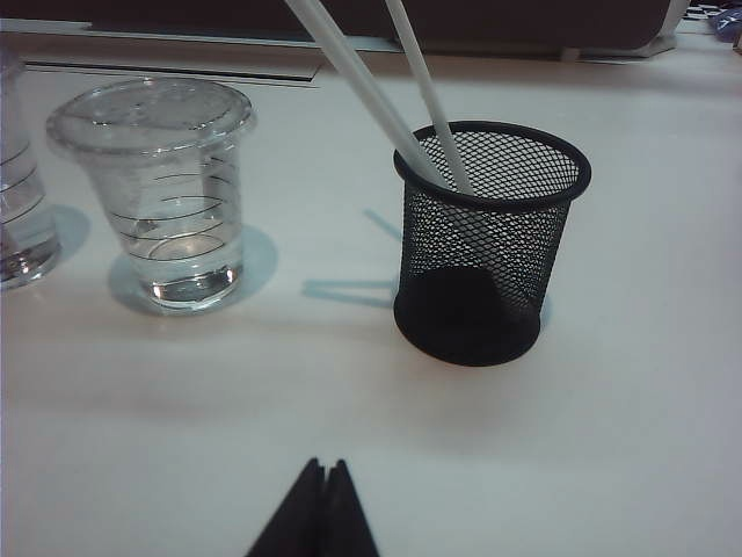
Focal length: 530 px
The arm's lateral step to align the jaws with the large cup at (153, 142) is 9.6 centimeters left.
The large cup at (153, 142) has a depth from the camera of 23.9 centimeters.
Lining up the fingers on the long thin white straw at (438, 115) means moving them 3.4 centimeters right and 1.5 centimeters up.
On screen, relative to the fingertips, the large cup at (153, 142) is higher.
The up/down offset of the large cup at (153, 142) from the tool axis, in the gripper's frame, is 0.9 centimeters up.
